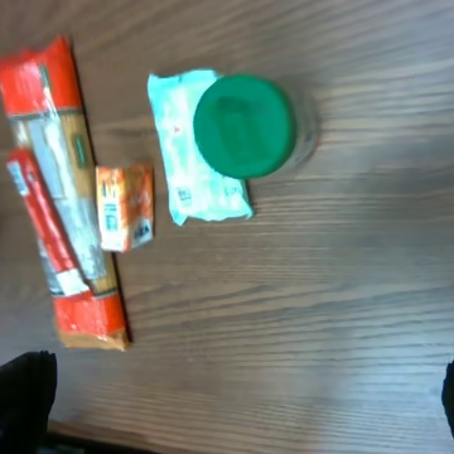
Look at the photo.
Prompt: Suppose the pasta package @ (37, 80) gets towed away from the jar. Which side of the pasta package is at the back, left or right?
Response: Right.

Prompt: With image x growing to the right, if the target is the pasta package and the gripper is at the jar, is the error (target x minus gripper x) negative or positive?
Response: Negative.

